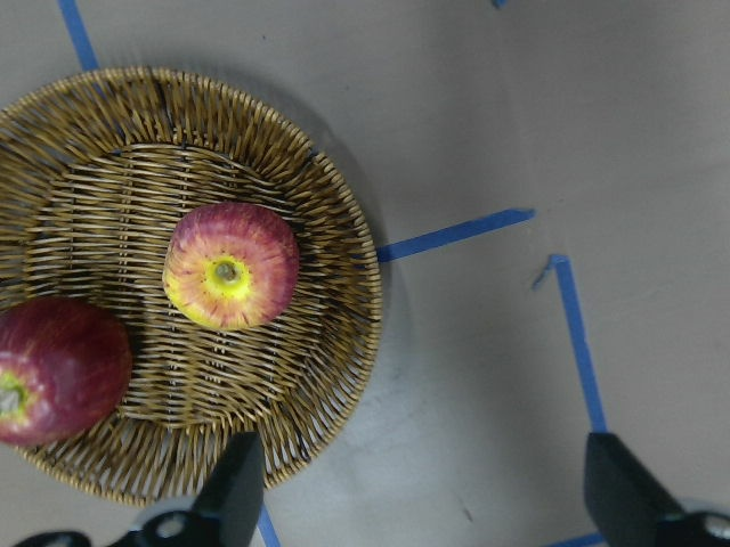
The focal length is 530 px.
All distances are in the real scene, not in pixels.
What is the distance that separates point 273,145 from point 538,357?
216 millimetres

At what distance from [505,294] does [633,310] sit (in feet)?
0.28

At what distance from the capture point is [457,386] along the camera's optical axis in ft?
1.17

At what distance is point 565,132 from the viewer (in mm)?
322

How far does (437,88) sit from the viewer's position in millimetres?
315

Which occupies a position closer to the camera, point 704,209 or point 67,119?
point 67,119

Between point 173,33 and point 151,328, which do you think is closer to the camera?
point 173,33

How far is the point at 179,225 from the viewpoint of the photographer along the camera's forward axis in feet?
0.93

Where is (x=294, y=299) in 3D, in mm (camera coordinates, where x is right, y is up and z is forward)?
(-51, -17, 342)

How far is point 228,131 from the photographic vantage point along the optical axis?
298 mm

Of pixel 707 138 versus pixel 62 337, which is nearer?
pixel 62 337

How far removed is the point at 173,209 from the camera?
321 millimetres

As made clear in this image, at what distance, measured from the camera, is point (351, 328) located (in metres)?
0.33

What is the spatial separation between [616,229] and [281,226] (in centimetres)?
20.8

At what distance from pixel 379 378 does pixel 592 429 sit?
0.497ft

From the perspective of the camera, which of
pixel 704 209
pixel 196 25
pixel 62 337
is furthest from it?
pixel 704 209

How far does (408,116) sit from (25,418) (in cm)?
26.4

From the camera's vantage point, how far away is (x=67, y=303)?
0.982 feet

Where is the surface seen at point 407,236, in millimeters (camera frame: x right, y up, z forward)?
(21, 23, 335)

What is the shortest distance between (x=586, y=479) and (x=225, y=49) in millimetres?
287

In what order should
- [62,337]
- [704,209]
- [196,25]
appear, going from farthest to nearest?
1. [704,209]
2. [196,25]
3. [62,337]

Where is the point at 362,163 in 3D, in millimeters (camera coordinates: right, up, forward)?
(-8, 67, 324)

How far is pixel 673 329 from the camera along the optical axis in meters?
0.35
